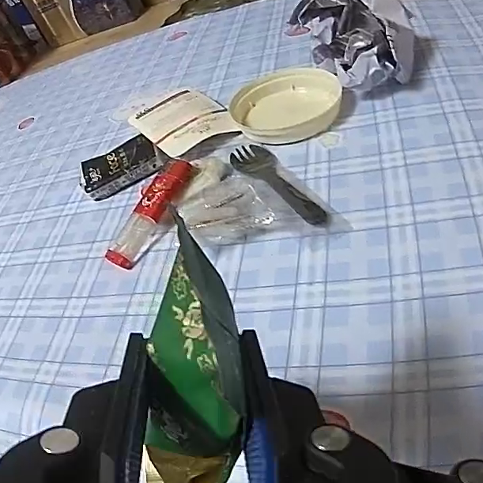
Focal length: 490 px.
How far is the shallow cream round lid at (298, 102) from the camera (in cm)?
39.7
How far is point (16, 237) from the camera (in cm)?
40.4
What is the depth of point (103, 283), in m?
0.319
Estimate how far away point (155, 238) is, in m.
0.330
